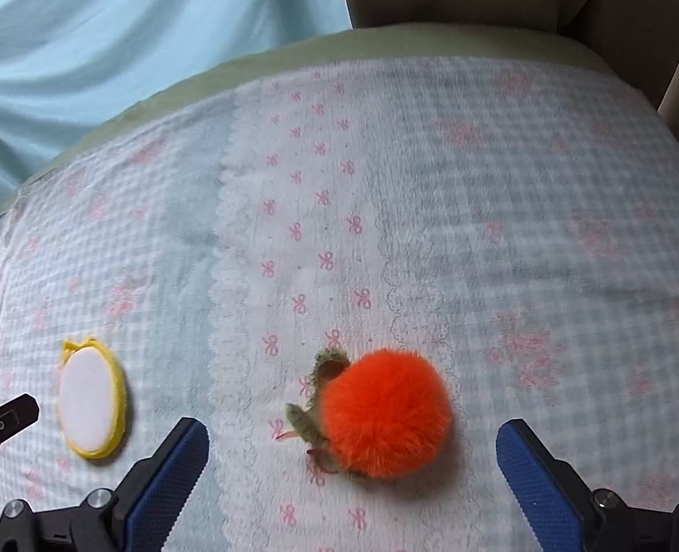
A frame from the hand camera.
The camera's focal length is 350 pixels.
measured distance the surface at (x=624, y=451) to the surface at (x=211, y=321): 0.33 m
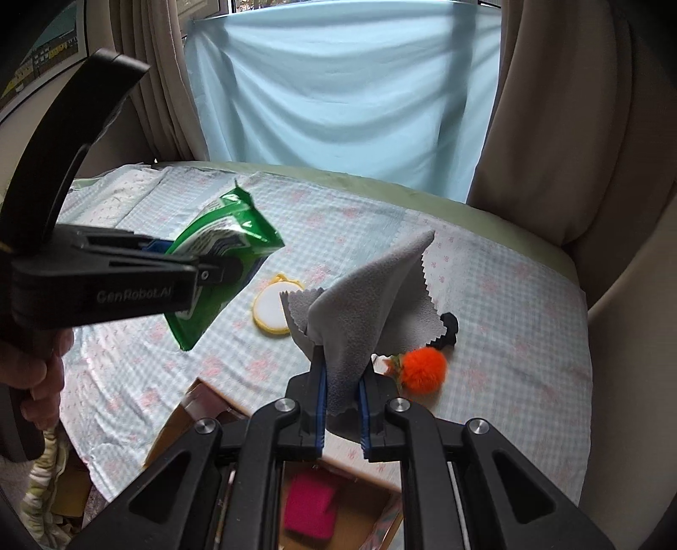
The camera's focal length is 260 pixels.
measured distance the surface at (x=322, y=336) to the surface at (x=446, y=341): 0.35 m
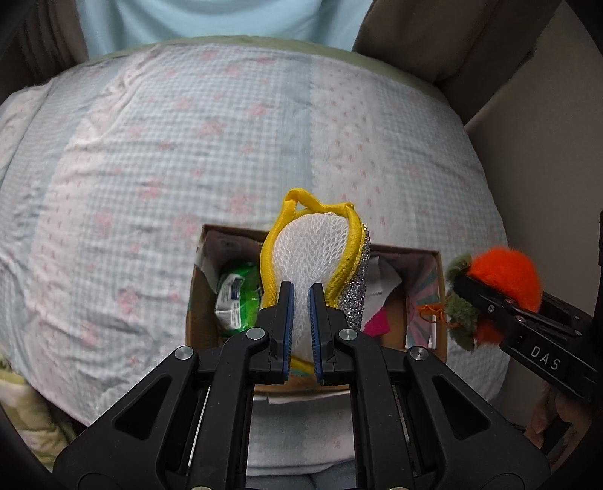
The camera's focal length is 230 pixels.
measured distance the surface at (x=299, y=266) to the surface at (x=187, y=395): 0.10 m
